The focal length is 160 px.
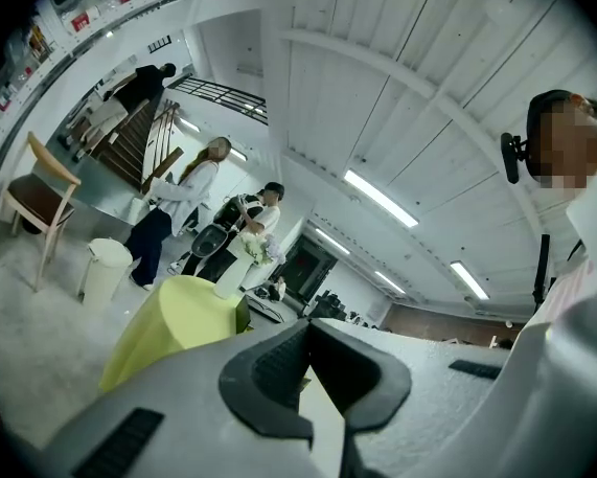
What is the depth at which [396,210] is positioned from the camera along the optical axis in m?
1.991

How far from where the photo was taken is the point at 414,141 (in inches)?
56.74

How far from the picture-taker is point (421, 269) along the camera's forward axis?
3.338 meters

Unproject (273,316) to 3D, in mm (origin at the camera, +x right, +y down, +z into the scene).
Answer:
(-120, 363, 692)

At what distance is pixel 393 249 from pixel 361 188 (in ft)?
7.643

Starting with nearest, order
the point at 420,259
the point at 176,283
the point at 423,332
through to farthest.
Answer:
the point at 176,283, the point at 420,259, the point at 423,332

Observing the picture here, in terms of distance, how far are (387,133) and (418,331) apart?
574.6 cm

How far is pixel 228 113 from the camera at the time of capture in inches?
128.94

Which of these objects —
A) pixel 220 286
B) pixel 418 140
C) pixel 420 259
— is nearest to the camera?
pixel 220 286

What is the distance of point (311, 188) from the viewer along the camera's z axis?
3.932 m

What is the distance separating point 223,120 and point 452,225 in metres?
5.775

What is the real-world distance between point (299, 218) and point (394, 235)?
2.416 metres

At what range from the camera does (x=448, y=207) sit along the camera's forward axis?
174.1 centimetres

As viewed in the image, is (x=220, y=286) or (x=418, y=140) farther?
(x=418, y=140)

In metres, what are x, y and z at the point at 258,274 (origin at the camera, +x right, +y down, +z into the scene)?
(-1.047, 0.932, 4.040)

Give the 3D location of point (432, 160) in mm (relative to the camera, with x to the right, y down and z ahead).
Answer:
(1624, -981, 1456)

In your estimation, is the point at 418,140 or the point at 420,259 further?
the point at 420,259

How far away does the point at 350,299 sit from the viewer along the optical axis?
5.228m

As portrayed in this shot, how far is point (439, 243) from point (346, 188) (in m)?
2.093

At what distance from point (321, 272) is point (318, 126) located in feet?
15.450

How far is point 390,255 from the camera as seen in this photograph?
3940mm

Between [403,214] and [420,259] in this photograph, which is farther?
[420,259]

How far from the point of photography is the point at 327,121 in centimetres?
201.5
